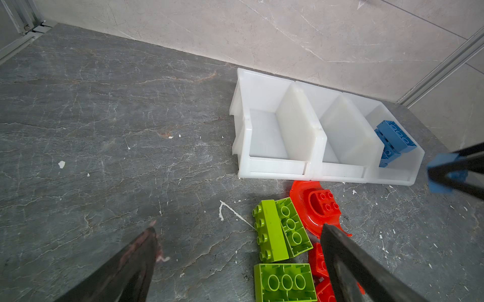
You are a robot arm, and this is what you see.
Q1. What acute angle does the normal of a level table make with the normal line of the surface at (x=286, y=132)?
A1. 90°

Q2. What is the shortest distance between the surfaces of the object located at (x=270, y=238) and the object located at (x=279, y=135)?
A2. 0.040 metres

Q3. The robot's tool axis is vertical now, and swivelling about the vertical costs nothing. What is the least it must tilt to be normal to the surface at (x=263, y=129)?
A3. 1°

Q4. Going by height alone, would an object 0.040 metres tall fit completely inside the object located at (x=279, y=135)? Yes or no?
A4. yes

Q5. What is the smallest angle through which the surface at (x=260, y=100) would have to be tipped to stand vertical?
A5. 0°

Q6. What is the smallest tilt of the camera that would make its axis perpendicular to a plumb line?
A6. 50°

